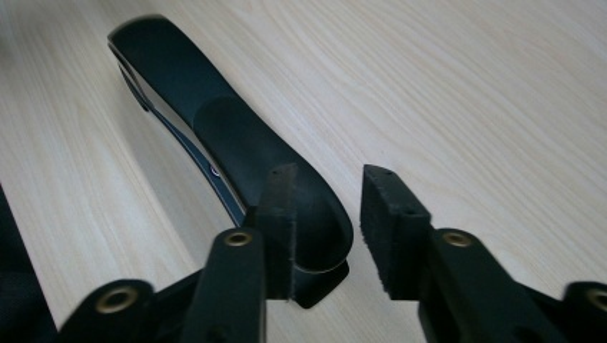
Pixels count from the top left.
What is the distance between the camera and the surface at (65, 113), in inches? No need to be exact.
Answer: 10 inches
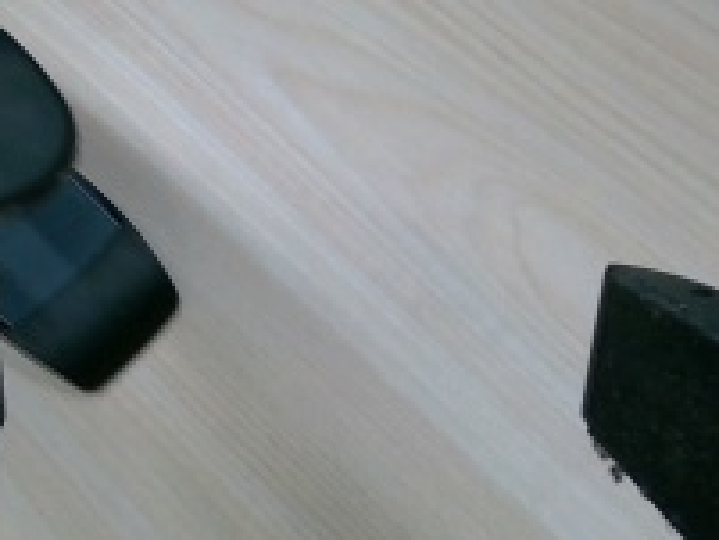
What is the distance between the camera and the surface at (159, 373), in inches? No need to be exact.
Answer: 8 inches
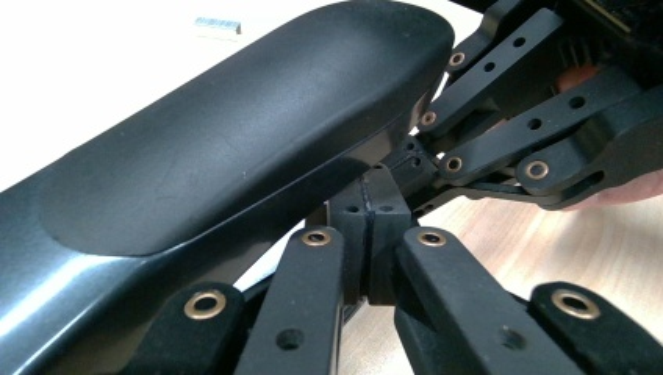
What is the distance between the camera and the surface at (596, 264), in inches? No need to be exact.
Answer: 6 inches
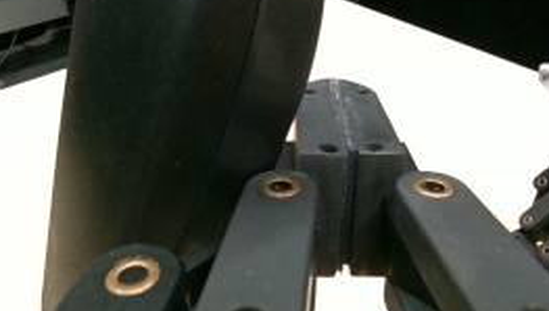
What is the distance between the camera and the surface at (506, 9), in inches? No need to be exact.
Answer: 38 inches
